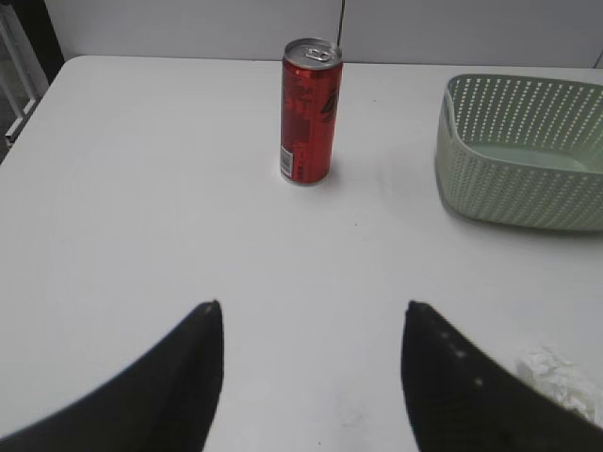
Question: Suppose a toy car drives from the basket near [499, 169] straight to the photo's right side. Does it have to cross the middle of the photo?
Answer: No

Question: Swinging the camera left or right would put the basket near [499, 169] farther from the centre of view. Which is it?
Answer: Left

